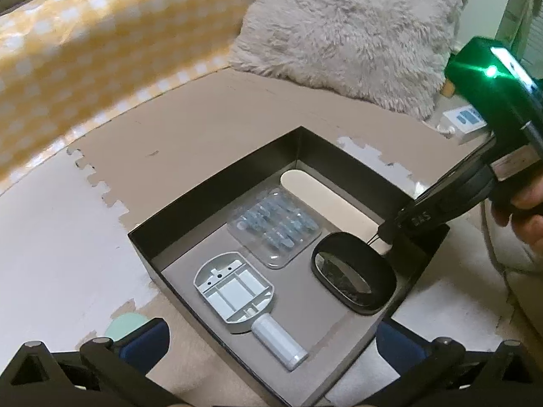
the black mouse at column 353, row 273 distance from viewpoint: 25.3 cm
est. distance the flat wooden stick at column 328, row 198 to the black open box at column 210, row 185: 12.4 cm
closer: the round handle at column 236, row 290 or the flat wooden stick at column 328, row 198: The round handle
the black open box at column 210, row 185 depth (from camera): 25.6 cm
